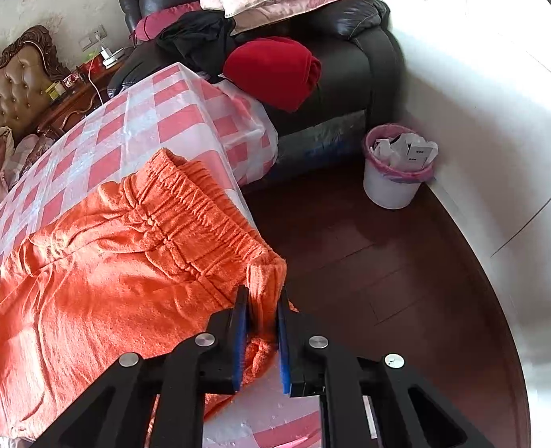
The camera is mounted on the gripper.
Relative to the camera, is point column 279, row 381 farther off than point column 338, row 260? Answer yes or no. no
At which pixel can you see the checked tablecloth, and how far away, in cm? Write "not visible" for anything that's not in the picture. column 149, row 120, 28.3 cm
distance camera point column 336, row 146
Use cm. around 78.2 cm
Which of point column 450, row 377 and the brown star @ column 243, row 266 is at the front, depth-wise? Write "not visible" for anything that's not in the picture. not visible
